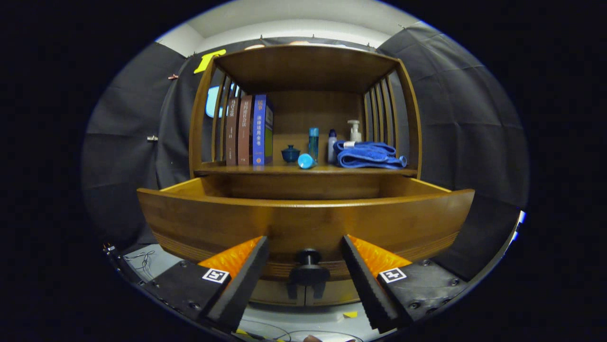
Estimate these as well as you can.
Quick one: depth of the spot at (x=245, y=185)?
426 millimetres
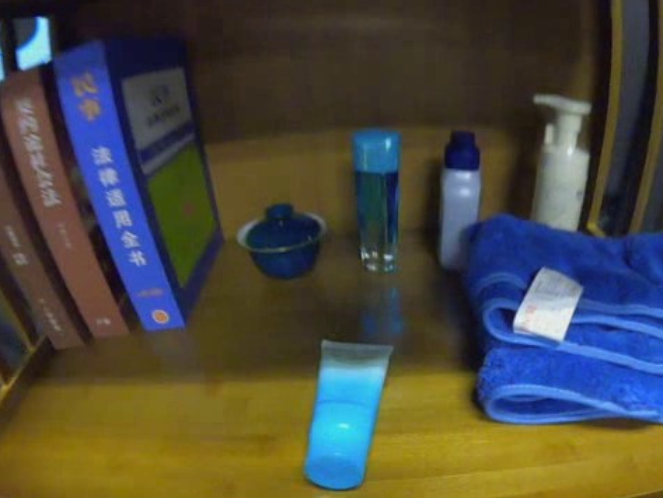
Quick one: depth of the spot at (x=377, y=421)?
247 millimetres
